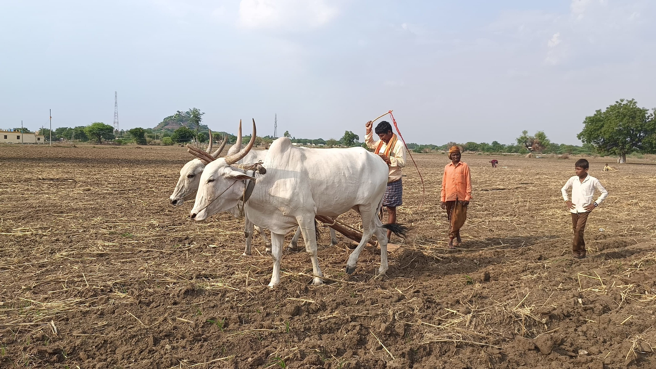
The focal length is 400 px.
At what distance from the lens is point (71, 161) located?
20.8 metres

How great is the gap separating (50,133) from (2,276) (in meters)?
59.0

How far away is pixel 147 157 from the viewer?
28219 mm

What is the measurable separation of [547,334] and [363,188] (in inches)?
97.9

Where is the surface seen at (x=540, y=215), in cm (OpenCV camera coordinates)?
(505, 74, 944)

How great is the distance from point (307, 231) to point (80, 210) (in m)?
6.31

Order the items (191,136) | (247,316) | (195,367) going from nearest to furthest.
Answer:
(195,367) < (247,316) < (191,136)

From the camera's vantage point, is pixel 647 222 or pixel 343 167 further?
pixel 647 222

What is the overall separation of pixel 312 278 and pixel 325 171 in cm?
135

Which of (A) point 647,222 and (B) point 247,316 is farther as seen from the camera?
(A) point 647,222

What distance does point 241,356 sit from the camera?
324 centimetres

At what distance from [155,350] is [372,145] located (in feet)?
14.4

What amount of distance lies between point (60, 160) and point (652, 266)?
80.0 feet

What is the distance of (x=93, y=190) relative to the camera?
36.8 ft

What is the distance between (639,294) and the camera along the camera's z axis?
4.50 meters

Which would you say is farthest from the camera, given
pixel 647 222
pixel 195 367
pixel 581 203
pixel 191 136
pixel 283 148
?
pixel 191 136

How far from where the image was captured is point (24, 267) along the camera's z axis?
16.8 feet

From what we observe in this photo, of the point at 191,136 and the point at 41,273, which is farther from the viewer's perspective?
the point at 191,136

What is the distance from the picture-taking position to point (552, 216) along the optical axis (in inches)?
366

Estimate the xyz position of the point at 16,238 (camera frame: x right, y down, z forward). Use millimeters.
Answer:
(-4955, 851, 6328)

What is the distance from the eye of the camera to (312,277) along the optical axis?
5.01 metres

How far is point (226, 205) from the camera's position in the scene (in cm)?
449

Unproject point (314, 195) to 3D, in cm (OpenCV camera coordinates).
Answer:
(-16, 13, 476)
